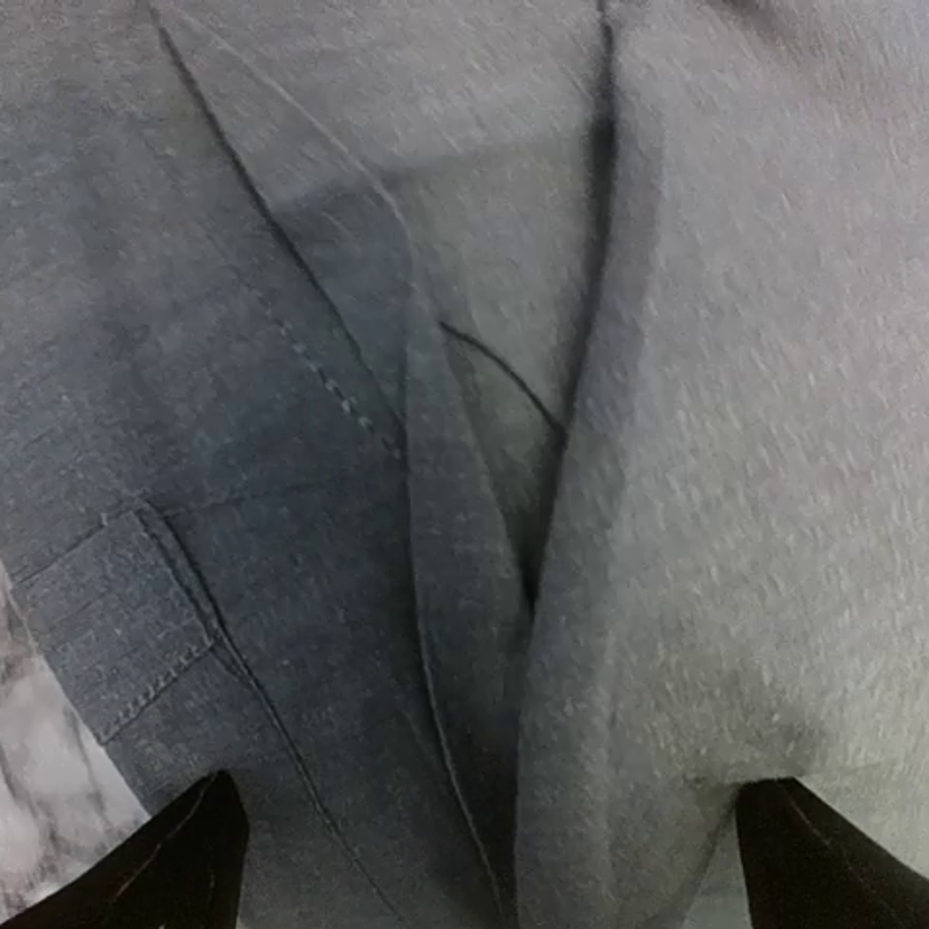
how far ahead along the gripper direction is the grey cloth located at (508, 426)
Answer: 0.028 meters.
